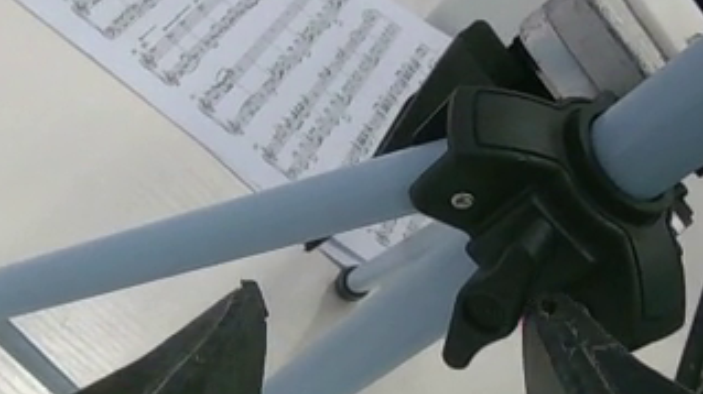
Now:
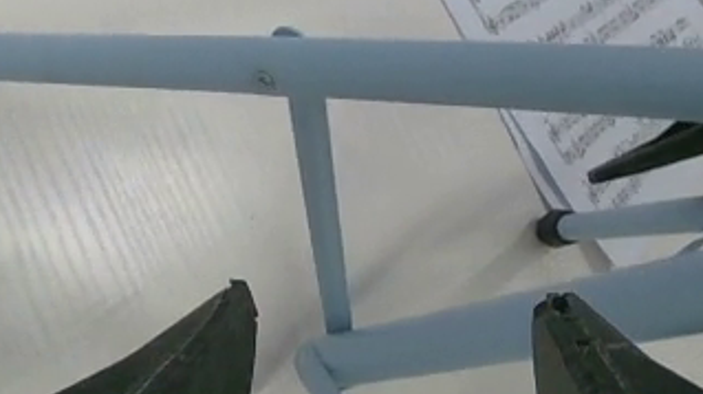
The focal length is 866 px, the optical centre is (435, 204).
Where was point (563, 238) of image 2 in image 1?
[356, 292]
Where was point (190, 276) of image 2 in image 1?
out of view
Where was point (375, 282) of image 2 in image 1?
out of view
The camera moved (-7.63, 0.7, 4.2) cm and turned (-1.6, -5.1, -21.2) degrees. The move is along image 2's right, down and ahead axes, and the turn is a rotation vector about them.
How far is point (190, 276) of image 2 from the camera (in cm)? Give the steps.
Same point in image 1: out of view, so can't triangulate
Depth by eye ≈ 31.7 cm
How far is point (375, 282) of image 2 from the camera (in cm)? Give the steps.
Same point in image 1: out of view, so can't triangulate
Depth by eye ≈ 37.2 cm
